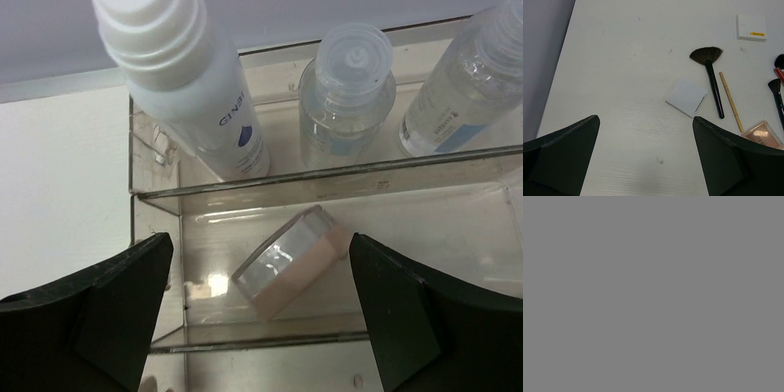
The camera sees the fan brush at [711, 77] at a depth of 39 cm.
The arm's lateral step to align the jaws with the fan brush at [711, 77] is 15 cm right.
